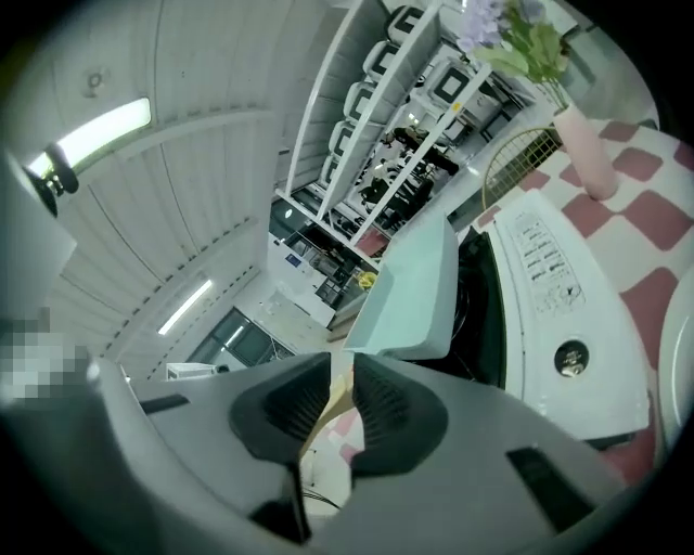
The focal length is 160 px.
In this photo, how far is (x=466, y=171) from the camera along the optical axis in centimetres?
100.7

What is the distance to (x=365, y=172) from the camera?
5.434 ft

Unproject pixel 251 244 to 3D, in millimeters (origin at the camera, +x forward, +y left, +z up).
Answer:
(3390, 2153, 710)

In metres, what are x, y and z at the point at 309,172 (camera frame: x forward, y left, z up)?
(1.607, 0.401, 1.126)

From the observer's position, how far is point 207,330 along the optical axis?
3396 mm

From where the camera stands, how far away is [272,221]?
17.364ft

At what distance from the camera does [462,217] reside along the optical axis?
4.836 feet

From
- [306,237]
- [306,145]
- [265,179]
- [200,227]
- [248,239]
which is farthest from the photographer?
[306,237]

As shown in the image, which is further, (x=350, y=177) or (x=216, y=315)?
(x=216, y=315)

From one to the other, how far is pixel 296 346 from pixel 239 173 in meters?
3.896

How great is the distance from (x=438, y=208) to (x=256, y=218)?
3061 mm

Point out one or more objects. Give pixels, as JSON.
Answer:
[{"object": "stove", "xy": [547, 260]}]

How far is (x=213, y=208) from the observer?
1845 mm

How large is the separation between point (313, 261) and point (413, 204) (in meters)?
3.745

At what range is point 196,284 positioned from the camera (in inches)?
93.67

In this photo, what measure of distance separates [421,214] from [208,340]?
531.6cm

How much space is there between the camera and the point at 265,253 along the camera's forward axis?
3958mm

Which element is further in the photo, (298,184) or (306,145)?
(298,184)
